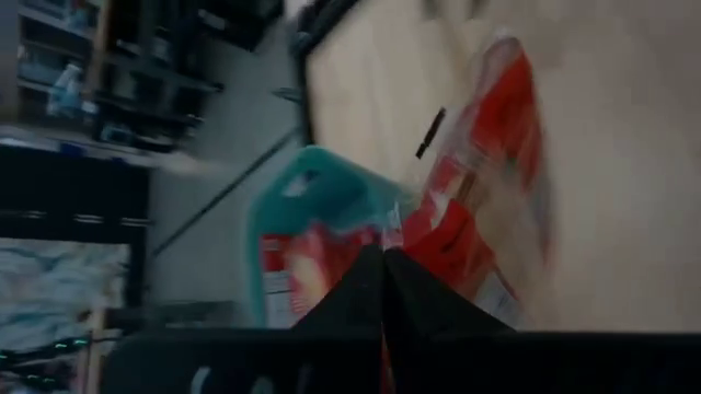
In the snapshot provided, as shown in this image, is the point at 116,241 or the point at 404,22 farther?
the point at 116,241

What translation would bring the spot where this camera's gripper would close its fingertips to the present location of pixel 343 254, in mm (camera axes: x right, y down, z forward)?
(-20, 35, 249)

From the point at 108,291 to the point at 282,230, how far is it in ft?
12.688

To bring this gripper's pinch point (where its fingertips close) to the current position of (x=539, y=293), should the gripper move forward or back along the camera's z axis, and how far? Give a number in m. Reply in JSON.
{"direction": "forward", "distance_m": 0.181}

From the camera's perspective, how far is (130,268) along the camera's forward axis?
3.634 meters

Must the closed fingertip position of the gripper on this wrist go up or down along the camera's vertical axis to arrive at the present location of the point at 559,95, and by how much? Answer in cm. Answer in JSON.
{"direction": "up", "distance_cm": 10.9}

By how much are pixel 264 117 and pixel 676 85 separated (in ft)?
8.076

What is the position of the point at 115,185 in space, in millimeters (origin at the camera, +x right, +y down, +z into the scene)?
(-2644, -169, 3907)

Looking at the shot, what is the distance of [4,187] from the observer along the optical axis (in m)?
3.333

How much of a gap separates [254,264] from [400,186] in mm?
197

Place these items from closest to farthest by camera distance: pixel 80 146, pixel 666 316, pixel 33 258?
pixel 666 316 < pixel 33 258 < pixel 80 146

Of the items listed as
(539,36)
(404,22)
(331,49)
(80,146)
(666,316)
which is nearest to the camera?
(666,316)

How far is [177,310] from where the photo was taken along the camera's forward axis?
2.467 meters

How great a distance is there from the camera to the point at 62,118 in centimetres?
369.6

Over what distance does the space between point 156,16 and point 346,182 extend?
12.298ft

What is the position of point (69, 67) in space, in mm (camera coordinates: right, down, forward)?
(-2832, -1332, 3498)

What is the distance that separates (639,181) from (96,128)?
469.3 cm

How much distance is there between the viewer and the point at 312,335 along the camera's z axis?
35mm

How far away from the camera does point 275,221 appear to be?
44.9 cm

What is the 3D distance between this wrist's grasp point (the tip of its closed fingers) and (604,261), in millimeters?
234

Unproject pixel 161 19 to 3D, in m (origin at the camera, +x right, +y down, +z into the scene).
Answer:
(-1.788, -1.694, 3.272)

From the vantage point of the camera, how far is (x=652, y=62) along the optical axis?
0.254m

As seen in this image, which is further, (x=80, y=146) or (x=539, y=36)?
(x=80, y=146)

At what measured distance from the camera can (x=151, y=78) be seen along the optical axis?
3.370 meters

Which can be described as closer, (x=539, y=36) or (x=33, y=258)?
(x=539, y=36)

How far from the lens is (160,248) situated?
377.3 cm

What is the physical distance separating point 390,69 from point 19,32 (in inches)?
173.57
